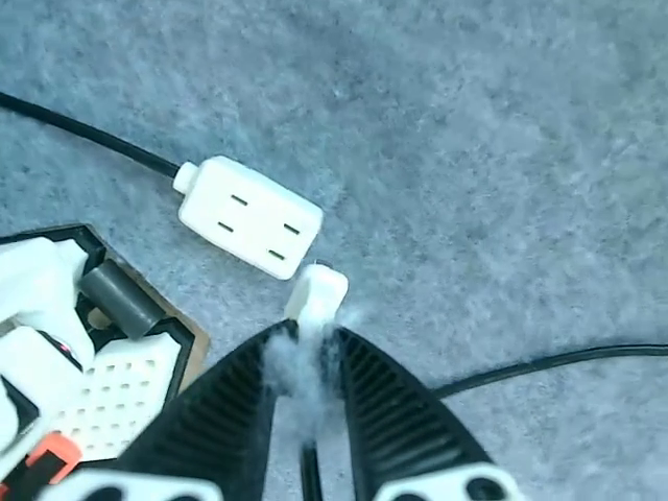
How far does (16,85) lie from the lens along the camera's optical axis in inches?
6.94

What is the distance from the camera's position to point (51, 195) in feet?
0.622

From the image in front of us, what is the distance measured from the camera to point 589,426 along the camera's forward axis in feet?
0.713

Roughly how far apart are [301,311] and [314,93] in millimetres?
92

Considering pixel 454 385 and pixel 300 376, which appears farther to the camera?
pixel 454 385

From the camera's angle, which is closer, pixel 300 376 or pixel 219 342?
pixel 300 376

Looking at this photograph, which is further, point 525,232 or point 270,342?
point 525,232

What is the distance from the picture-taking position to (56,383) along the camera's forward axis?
16.2 centimetres

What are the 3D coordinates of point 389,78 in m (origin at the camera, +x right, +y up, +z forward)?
(0.016, 0.064, 0.175)

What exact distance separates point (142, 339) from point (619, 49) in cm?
21.9

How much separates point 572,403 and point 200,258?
0.580ft

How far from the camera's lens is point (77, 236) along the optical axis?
193 millimetres

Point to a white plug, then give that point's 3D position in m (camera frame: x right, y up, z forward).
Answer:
[318,291], at (-0.007, -0.011, 0.126)

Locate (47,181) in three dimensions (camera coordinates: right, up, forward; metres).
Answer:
(-0.118, 0.028, 0.188)

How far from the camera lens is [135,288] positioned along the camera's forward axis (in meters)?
0.197

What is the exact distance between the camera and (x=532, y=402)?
0.214 m

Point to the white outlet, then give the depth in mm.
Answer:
(252, 216), 174 mm

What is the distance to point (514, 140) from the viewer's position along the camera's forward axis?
18.1cm

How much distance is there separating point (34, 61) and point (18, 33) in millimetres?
11
